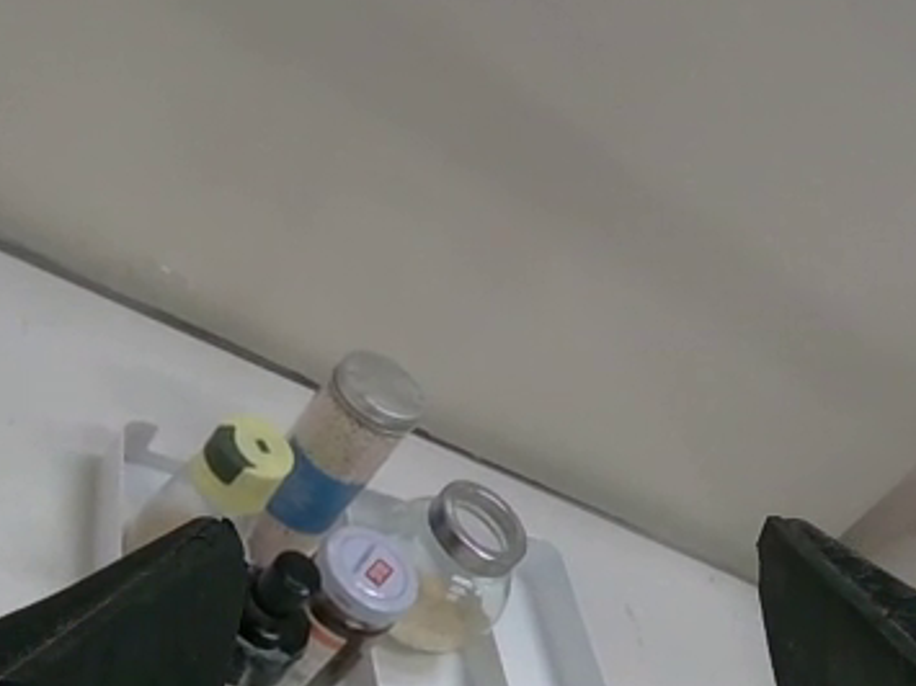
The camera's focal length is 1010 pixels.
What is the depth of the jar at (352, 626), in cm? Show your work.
True span ≈ 9.3 cm
Edges: (336, 685), (378, 536)
Apparent span = √((378 - 336)² + (685 - 536)²) = 155 px
Distance from the camera = focal length · true span / apparent span = 1010 · 9.3 / 155 = 60.6 cm
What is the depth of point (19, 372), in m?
0.64
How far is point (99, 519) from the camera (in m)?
0.59
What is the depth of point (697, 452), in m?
1.00
